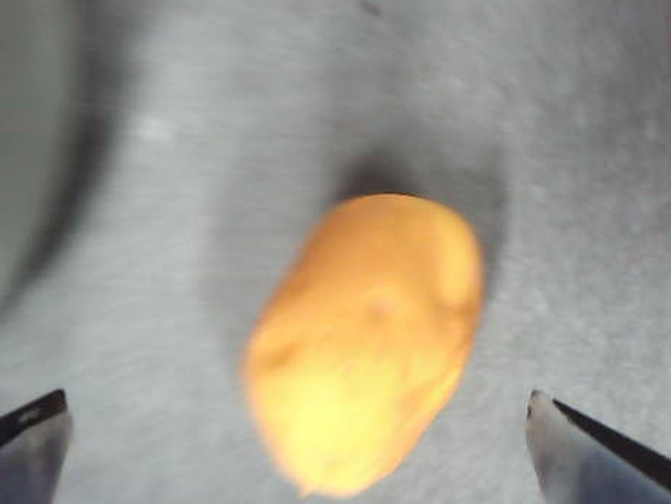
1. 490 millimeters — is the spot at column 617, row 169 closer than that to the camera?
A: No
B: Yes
B: Yes
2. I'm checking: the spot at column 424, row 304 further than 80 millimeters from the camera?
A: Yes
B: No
A: Yes
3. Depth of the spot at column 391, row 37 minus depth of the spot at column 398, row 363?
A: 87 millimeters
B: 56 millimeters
B: 56 millimeters
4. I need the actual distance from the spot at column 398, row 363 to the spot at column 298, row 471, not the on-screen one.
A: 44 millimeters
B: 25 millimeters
A: 44 millimeters
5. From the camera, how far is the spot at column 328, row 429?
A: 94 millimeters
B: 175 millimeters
B: 175 millimeters
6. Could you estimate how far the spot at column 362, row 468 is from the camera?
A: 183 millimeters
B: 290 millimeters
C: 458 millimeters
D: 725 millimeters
A: 183 millimeters
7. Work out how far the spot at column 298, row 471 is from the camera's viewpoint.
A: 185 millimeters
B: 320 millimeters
A: 185 millimeters
